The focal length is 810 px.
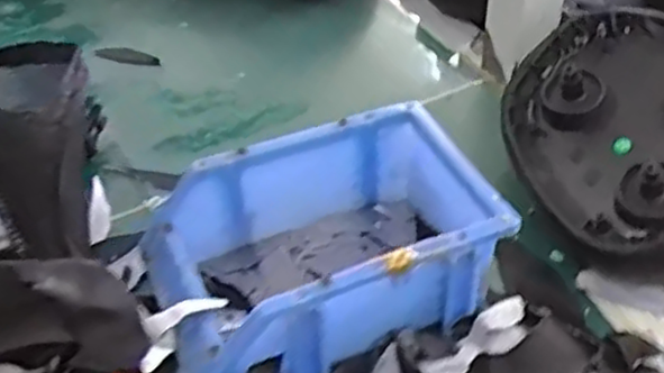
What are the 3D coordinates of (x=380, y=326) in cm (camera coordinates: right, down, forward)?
(2.6, 7.4, 43.5)

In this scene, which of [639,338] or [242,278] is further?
[242,278]

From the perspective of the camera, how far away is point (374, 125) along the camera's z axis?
48.6 centimetres

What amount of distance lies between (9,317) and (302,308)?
0.496 ft

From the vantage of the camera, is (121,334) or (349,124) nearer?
(121,334)

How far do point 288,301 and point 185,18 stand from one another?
41.6 cm

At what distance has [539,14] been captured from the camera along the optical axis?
0.579m

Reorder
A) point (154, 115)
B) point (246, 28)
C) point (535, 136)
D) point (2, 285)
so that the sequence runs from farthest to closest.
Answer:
point (246, 28) > point (154, 115) > point (535, 136) > point (2, 285)

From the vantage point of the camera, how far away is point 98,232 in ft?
1.760

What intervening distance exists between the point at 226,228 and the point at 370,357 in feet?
0.377

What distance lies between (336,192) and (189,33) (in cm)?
27.8

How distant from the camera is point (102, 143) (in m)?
0.593

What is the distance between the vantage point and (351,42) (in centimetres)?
76.2

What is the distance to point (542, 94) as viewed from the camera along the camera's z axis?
0.528 metres

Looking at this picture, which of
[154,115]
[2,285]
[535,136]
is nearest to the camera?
[2,285]

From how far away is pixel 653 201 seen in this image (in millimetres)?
454

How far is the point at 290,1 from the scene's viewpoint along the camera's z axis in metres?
0.737

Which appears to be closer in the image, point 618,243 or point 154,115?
point 618,243

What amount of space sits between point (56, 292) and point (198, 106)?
259 millimetres

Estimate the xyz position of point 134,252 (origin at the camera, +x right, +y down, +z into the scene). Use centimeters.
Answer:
(-12.2, 4.0, 50.8)

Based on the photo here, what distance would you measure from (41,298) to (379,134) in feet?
0.689

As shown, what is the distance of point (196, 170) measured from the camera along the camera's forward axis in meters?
0.455

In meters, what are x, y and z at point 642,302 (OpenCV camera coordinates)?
(0.181, 0.068, 0.467)
